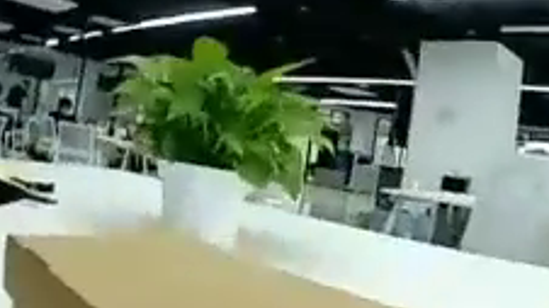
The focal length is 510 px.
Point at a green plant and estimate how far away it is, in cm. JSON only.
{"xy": [210, 112], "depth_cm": 78.9}
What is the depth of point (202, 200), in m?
0.81
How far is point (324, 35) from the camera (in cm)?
541.5
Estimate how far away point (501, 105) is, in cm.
539.7
